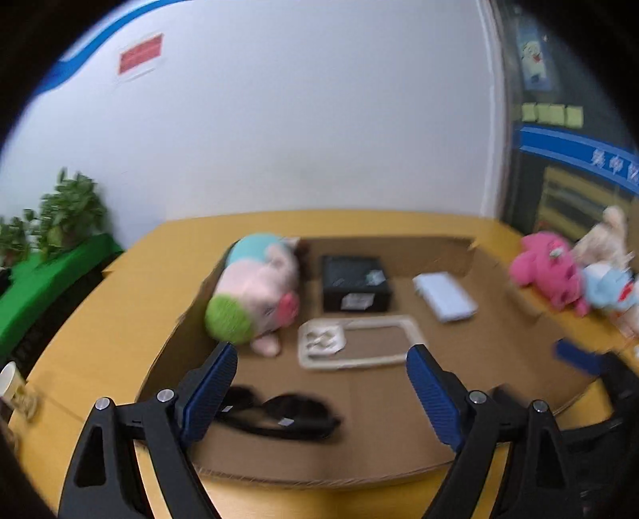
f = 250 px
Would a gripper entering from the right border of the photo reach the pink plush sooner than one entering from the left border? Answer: Yes
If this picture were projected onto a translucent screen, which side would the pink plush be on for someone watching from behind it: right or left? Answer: Left
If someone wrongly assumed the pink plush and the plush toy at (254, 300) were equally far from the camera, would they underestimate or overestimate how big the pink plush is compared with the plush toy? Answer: Underestimate
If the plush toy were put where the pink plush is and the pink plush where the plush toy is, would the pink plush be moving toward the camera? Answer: Yes
